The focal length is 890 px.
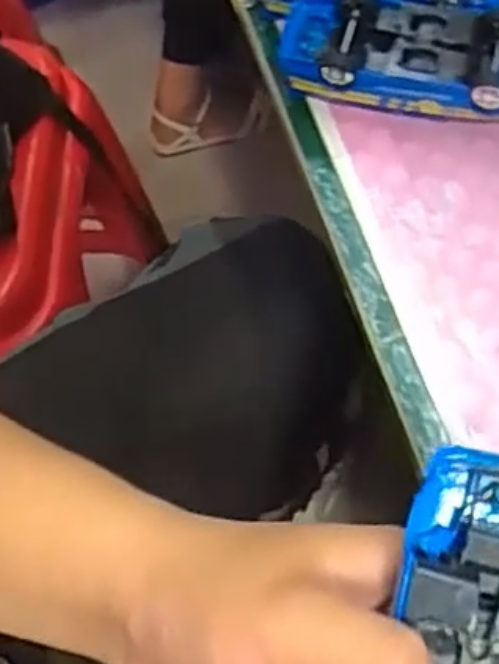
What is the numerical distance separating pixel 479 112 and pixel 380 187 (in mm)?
61

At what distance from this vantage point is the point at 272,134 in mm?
1361

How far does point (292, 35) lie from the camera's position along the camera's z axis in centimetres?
46.5

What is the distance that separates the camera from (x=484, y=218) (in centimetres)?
42.0

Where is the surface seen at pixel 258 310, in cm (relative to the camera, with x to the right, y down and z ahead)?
(0.7, -1.6, 59.7)

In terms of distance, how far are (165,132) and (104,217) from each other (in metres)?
0.268

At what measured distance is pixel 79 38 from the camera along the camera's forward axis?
162.5 centimetres

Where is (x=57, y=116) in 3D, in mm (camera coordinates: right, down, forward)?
(-162, -183, 759)

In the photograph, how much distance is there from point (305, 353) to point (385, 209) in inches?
7.37

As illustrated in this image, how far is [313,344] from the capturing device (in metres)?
0.596

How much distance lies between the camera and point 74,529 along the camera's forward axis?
303mm

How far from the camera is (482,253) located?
410 mm

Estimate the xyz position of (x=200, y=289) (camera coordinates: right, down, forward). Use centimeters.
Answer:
(-3.3, -3.0, 60.5)

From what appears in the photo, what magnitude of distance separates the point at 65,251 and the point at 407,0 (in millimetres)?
422

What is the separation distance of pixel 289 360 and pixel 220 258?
0.294 feet

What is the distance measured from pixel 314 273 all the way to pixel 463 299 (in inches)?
8.24

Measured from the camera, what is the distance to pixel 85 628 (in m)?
0.304

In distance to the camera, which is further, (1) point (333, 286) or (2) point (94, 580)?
(1) point (333, 286)

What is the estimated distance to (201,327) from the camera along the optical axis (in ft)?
1.967
